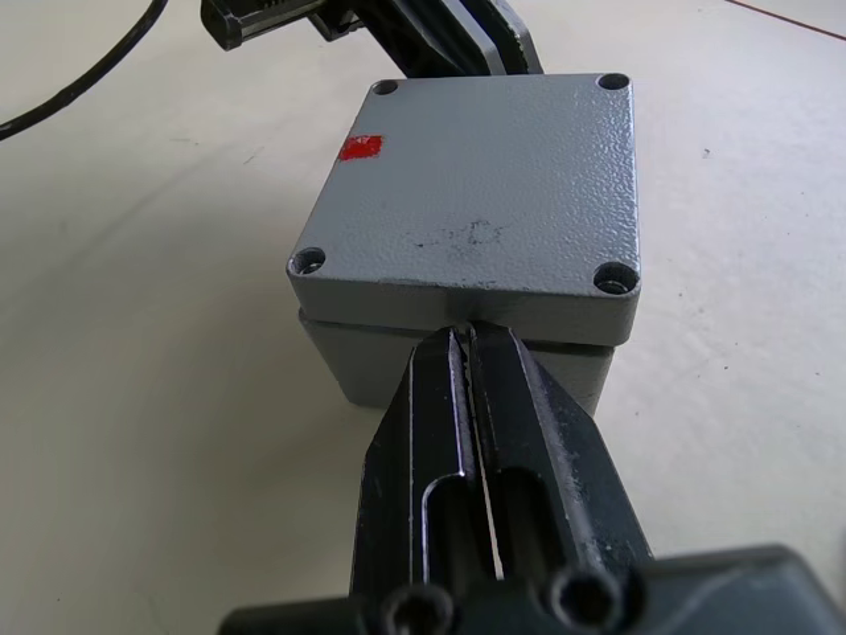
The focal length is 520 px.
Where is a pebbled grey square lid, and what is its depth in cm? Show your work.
Position in the image: (483, 199)
Opposite edges: (325, 186), (635, 213)
Size in the image = √((635 - 325)² + (213 - 186)²) = 311 px
Physical size ≈ 6.8 cm
Distance = focal length × physical size / size in the image = 520 × 6.8 / 311 = 11.4 cm
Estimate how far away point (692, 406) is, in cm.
15.1
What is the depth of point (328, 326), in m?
0.119
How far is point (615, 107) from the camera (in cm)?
12.2
